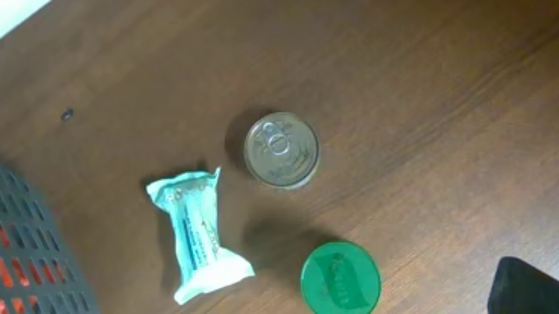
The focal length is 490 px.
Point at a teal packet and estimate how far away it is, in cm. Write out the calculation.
Position in the image: (214, 267)
Endpoints: (178, 177), (215, 289)
Size in pixels = sqrt((215 - 178)^2 + (289 - 177)^2) = 118 px
Actual size ≈ 11.5 cm
Distance from the camera = focal length * actual size / size in pixels = 490 * 11.5 / 118 = 47.8 cm
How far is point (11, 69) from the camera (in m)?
0.61
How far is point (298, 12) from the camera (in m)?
0.56
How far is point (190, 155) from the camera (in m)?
0.54
